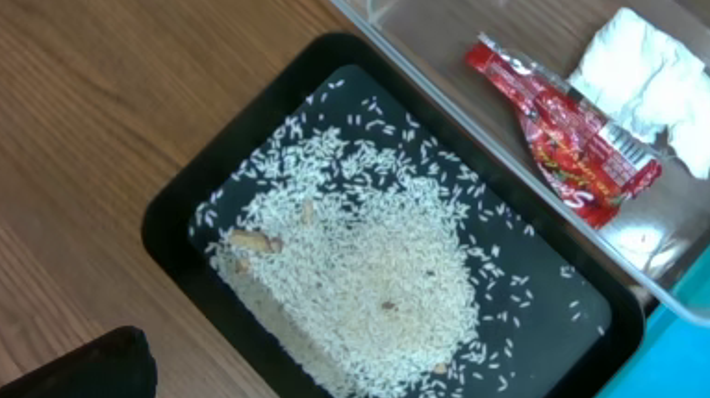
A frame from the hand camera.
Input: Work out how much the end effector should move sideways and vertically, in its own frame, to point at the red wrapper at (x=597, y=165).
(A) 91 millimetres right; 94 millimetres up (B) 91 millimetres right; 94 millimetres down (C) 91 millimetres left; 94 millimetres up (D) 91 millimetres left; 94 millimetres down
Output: (B) 91 millimetres right; 94 millimetres down
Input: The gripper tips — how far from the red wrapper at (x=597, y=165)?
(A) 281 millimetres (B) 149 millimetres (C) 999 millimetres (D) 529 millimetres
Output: (A) 281 millimetres
